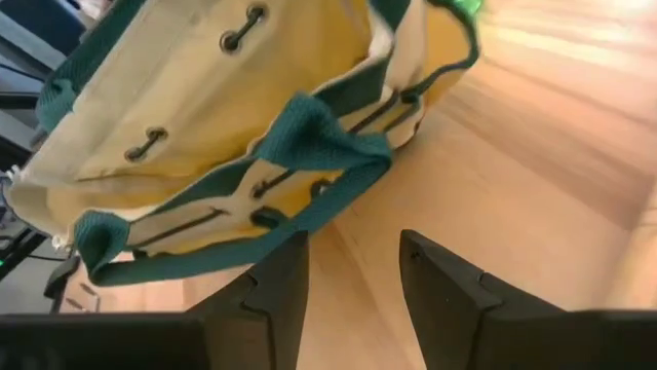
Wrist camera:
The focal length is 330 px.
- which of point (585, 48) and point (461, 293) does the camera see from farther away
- Point (585, 48) is deeper.
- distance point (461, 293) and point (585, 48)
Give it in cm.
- 21.7 centimetres
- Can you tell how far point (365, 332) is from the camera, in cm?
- 17.8 centimetres from the camera.
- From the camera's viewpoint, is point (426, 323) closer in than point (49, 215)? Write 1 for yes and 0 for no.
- 1
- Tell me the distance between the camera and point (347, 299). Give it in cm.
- Point (347, 299) sits about 19.5 centimetres away.
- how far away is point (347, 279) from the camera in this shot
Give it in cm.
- 20.2 centimetres, roughly.
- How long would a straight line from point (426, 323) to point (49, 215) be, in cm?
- It's about 19.4 centimetres.
